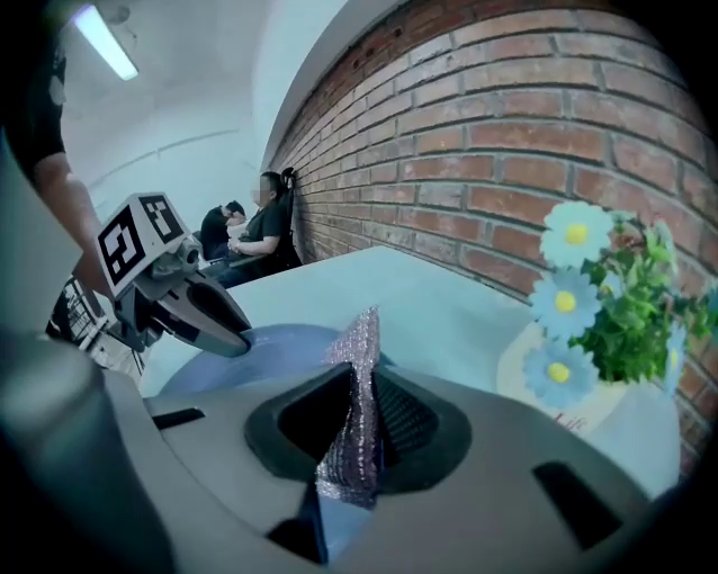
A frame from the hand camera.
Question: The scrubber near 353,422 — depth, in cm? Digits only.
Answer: 7.8

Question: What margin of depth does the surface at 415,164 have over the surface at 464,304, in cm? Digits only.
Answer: 8.5

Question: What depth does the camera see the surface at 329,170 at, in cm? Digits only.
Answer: 65.7

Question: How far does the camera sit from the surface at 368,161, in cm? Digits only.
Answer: 44.9

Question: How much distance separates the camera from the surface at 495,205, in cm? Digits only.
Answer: 23.1

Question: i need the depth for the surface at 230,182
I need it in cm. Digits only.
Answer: 181.1

